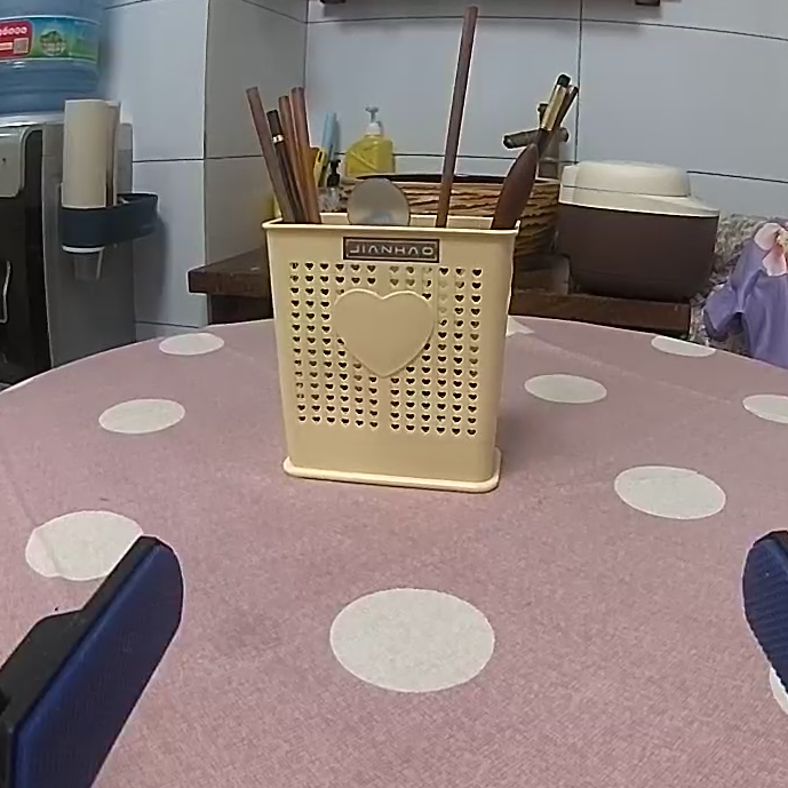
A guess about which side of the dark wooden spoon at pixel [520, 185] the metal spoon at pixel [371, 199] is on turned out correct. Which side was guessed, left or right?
Left.
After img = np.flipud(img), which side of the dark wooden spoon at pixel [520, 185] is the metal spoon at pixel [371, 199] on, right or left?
Left.
